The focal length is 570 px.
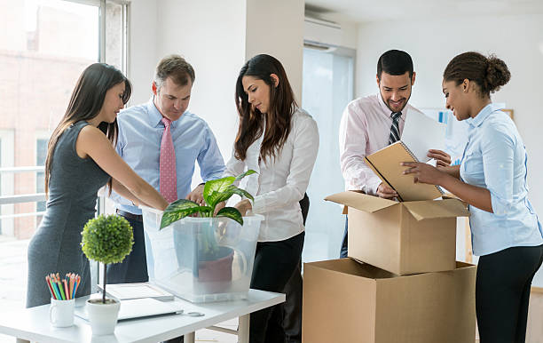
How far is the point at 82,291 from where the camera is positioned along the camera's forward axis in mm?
1853

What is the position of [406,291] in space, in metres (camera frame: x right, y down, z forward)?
(0.45, 0.40, 1.91)

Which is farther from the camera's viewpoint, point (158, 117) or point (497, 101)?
point (497, 101)

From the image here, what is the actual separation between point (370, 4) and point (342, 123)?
8.35 feet

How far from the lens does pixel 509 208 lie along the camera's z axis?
182 cm

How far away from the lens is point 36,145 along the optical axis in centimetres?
336

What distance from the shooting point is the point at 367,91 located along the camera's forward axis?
5.66 m

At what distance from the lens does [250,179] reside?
2217 millimetres

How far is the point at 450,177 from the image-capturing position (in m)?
1.87

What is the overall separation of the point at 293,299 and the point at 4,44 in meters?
2.09

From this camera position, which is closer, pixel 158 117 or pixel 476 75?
pixel 476 75

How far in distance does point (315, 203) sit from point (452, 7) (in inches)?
82.5

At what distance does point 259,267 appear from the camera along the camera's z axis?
2080 millimetres

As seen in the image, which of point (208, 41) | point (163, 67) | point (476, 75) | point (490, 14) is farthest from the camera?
point (490, 14)

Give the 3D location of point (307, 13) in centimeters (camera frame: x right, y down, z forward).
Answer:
(32, -139, 504)

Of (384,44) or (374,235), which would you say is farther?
(384,44)

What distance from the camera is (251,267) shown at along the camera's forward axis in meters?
1.67

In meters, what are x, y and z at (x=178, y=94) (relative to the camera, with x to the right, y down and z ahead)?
(-0.39, -0.32, 2.40)

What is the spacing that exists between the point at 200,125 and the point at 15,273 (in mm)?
1727

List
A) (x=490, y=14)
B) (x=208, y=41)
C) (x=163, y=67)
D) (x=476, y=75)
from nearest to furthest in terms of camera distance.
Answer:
(x=476, y=75) < (x=163, y=67) < (x=208, y=41) < (x=490, y=14)

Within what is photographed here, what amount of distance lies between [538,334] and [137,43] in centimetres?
313

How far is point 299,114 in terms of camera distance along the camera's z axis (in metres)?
2.19

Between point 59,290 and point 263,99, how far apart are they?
108 cm
